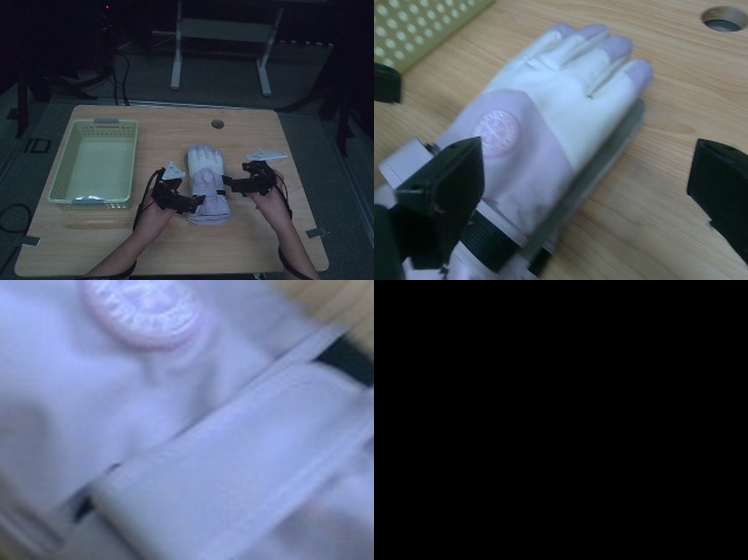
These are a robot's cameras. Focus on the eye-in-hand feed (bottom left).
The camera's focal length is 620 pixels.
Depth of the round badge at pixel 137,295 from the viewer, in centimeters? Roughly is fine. It's roughly 14 cm from the lens.
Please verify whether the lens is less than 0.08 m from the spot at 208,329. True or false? false
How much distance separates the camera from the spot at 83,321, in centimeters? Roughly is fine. Its depth is about 13 cm.
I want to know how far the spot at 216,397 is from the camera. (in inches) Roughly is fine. Around 5 in.
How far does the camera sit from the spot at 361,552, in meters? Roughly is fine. Looks like 0.13 m.
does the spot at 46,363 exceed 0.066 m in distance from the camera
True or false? true
